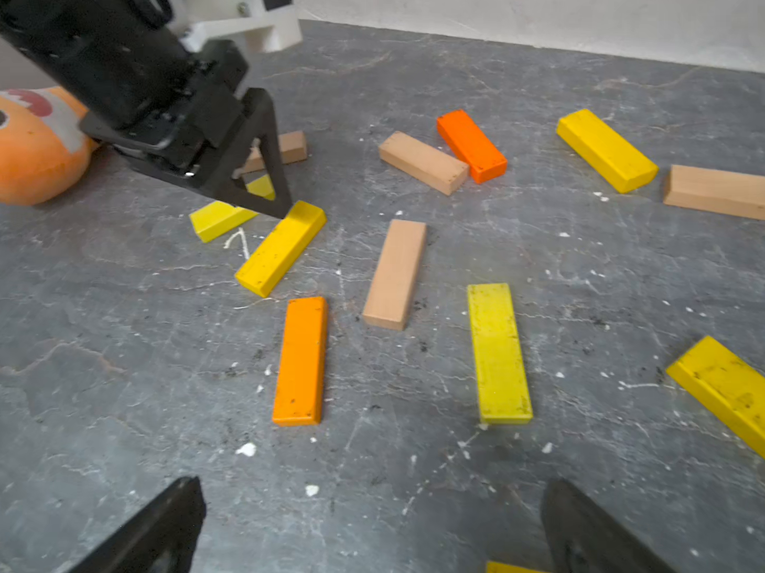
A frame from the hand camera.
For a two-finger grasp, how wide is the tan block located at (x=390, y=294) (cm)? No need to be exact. about 3cm
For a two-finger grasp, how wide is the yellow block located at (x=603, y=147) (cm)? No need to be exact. about 4cm
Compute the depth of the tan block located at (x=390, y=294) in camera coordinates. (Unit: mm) about 262mm
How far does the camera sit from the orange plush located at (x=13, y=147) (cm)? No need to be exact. about 35cm
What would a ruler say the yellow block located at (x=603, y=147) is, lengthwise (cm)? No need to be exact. about 9cm
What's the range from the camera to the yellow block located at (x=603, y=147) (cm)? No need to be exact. about 31cm
